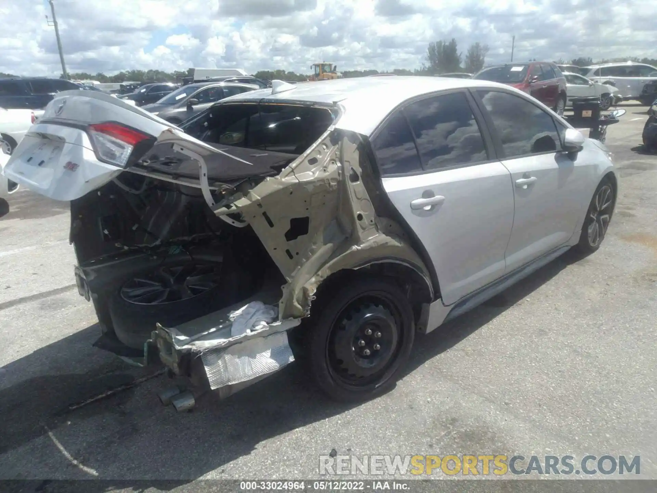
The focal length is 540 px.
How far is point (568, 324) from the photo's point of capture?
4066mm

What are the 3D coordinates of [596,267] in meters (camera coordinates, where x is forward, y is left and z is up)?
(5.14, -2.55, -0.20)

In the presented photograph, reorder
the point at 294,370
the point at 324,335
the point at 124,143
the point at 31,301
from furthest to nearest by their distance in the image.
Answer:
the point at 31,301
the point at 294,370
the point at 324,335
the point at 124,143

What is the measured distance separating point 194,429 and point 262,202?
140cm

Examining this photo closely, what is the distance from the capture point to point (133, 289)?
3.47 metres

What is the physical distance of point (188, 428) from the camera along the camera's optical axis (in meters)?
3.03

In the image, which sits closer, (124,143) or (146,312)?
(124,143)

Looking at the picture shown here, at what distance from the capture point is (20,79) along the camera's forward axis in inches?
596

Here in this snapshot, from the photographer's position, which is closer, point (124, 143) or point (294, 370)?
point (124, 143)

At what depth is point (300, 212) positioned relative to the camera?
2.66 m

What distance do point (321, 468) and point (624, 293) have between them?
10.7 feet

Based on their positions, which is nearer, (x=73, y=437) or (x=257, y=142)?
(x=73, y=437)

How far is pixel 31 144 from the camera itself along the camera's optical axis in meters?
2.95

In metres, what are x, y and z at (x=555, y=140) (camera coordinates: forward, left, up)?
(4.36, -1.84, 0.85)

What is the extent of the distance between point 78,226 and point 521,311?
3303 millimetres

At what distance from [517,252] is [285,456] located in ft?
7.58

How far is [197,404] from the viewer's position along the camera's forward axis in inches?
102

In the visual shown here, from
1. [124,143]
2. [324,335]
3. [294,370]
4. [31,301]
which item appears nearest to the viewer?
[124,143]

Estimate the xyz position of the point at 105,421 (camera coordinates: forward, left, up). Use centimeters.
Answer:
(309, 128, -100)

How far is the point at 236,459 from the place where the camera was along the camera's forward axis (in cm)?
276

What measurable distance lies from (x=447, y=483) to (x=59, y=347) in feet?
9.51

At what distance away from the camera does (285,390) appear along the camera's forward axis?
3.33 meters

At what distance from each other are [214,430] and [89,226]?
61.2 inches
